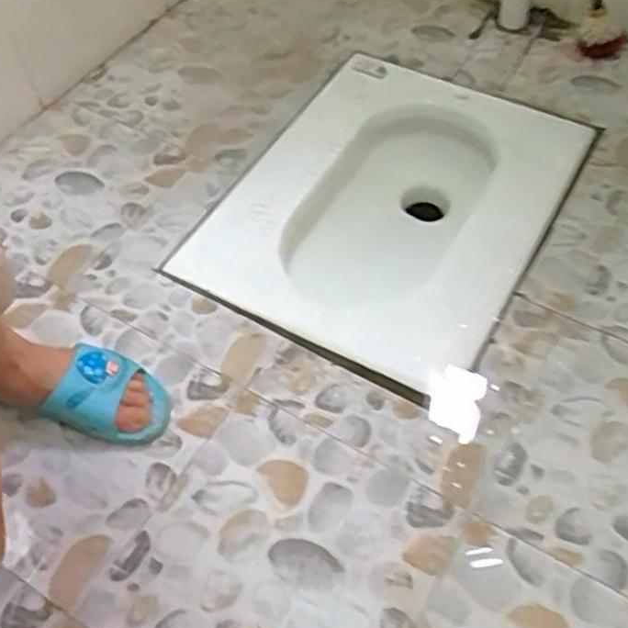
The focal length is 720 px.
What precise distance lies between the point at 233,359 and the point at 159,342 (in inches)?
4.09

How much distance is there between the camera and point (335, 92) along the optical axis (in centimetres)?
124.7

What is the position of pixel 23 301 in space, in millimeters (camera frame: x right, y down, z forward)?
(-393, -17, 993)

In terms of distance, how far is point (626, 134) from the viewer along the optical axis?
1.122 m

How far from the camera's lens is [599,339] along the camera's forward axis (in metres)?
0.911

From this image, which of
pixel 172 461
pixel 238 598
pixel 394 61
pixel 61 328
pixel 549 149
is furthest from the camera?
pixel 394 61

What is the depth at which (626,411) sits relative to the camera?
0.846 m

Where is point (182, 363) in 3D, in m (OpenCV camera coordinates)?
(-0.166, 0.061, 0.920)

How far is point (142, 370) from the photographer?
886 mm

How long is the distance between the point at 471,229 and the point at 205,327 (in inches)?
18.94

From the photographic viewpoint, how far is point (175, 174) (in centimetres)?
112.6

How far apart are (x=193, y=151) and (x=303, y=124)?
0.184 metres

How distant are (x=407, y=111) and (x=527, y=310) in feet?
1.603

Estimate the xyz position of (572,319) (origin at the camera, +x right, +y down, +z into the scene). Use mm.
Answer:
(335, 7, 929)

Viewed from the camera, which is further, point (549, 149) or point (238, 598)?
point (549, 149)

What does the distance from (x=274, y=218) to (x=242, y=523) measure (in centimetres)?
46.9

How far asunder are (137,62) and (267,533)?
882 mm

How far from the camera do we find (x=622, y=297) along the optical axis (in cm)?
94.5

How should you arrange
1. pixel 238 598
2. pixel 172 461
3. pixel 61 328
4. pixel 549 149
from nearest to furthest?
pixel 238 598
pixel 172 461
pixel 61 328
pixel 549 149

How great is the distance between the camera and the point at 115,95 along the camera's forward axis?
124.9cm

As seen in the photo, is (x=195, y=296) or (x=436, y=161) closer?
(x=195, y=296)

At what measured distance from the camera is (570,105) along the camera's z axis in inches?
45.43

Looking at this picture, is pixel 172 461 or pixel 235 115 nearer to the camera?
pixel 172 461
